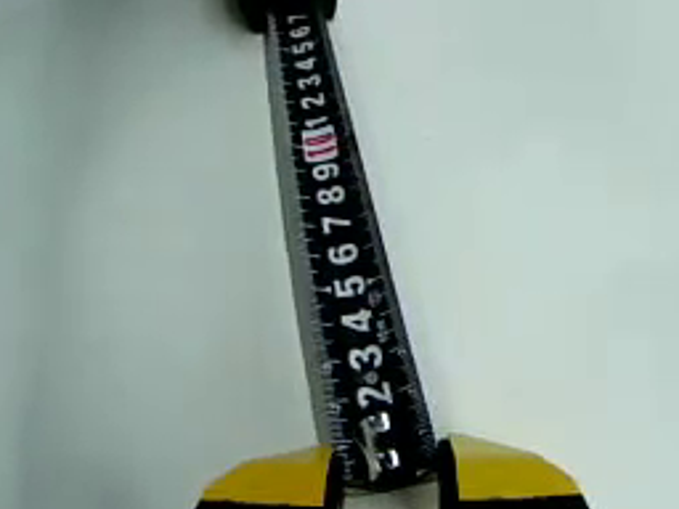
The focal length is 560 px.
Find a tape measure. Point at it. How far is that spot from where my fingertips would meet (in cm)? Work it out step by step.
Where the fingertips would meet: at (391, 439), depth ~ 12.5 cm
Tape measure: at (372, 406), depth ~ 12.5 cm
Forward = object depth - fingertip depth = 12.5 - 12.5 = 0.0 cm
Right of the fingertips ~ -0.5 cm
Down from the fingertips ~ -0.9 cm
Total distance = sqrt(forward**2 + right**2 + down**2) = sqrt(0.0**2 + (-0.5)**2 + (-0.9)**2) = 1.0 cm
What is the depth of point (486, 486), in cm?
8.2
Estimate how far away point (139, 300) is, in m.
0.156
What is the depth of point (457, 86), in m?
0.200
